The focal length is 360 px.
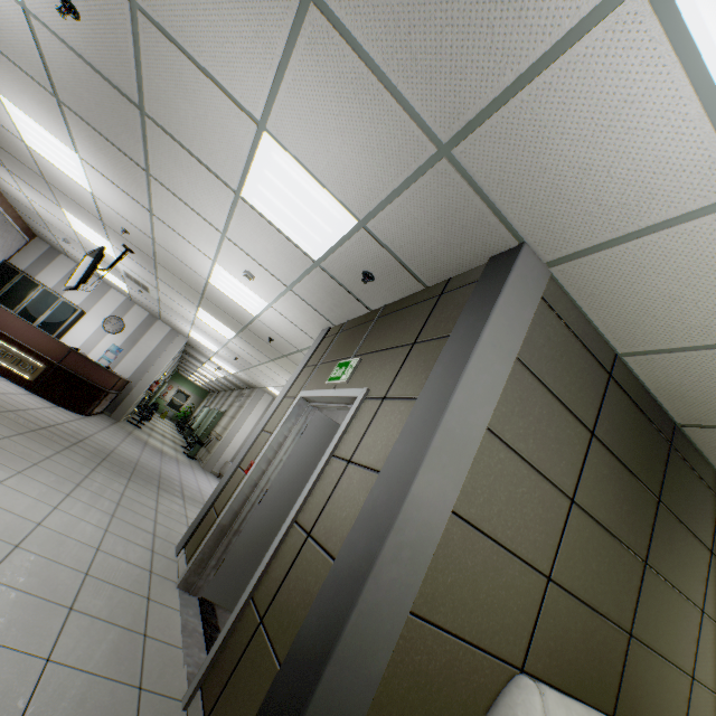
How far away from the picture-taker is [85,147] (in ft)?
14.1

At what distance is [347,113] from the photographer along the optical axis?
2.19 metres

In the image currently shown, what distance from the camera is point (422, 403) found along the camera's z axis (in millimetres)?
2078

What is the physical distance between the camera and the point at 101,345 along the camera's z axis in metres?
11.1

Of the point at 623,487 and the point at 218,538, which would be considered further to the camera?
the point at 218,538

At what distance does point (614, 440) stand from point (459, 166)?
221cm

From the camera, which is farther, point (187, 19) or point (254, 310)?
point (254, 310)

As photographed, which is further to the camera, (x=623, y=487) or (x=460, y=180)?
(x=623, y=487)

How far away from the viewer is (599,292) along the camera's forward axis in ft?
7.69

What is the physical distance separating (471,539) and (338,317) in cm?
327

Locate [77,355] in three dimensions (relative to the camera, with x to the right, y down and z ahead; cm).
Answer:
(-636, -6, 812)

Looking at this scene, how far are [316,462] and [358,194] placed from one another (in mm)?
2763

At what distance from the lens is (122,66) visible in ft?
9.32

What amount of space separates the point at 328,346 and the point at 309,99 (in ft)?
9.12

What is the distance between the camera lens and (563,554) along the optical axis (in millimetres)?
2234

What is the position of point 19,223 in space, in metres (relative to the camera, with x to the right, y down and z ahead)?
(-9.08, -3.62, 9.60)

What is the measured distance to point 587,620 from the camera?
7.50 feet

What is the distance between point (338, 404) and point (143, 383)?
1059 cm

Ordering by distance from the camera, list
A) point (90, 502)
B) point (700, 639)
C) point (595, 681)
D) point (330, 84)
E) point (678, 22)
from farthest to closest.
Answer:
point (90, 502)
point (700, 639)
point (595, 681)
point (330, 84)
point (678, 22)

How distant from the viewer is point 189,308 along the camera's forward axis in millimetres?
8430

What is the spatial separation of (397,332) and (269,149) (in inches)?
69.8

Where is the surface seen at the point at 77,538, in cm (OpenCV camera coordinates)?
(-243, 157, 310)

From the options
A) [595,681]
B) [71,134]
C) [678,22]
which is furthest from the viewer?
[71,134]
